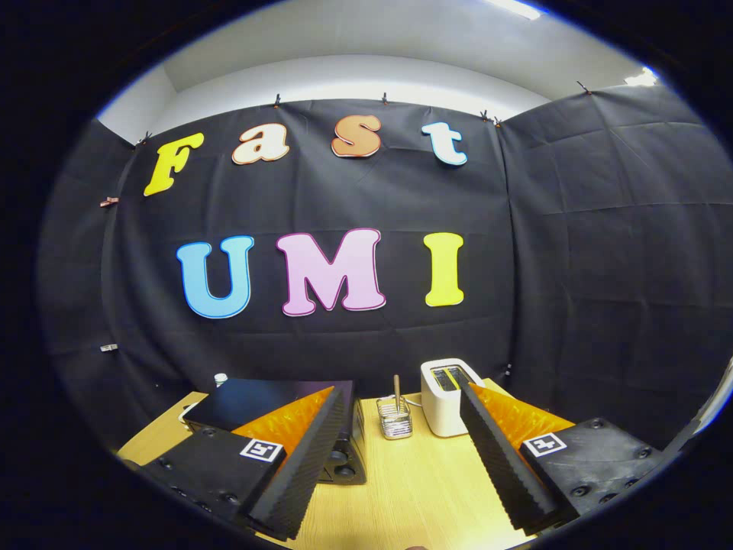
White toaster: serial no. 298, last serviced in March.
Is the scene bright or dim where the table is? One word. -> Bright
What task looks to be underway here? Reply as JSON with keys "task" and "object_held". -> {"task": "unclear, gripper is open above a table with kitchen appliances", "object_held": null}
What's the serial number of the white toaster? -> The white toaster's serial number is 298.
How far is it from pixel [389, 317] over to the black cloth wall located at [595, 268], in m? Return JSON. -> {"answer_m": 0.788}
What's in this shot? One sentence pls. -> A fisheye view over a gripper's two jaws, facing a light wooden table with a black oven-like appliance, a small wire holder and a white toaster, in front of black cloth with colorful letters reading "Fast UMI".
